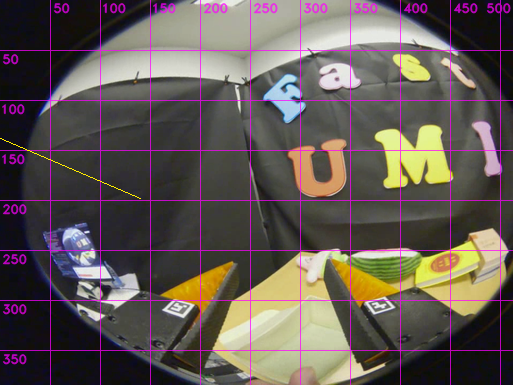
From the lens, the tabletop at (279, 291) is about 59.7 cm away.
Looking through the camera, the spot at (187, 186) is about 98.3 cm away.
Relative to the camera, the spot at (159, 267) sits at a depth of 81.7 cm.
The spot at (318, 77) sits 83.2 cm from the camera.
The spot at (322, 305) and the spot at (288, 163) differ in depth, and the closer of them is the spot at (322, 305).
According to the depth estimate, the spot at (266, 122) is 114.8 cm from the camera.
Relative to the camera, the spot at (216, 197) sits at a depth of 103.7 cm.
